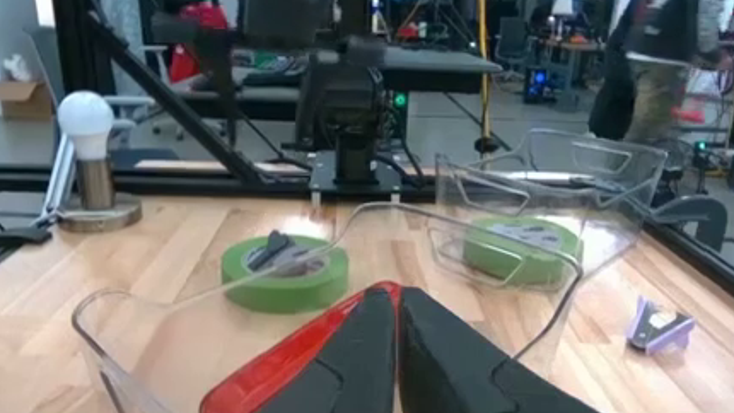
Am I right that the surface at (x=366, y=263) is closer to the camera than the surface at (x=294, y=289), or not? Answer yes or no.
No
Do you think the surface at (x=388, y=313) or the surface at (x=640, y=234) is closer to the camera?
The surface at (x=388, y=313)
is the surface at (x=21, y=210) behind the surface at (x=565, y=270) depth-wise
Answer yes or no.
Yes
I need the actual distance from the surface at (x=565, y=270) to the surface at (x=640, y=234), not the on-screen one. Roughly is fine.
About 8 inches
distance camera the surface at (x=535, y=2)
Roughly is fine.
About 211 inches
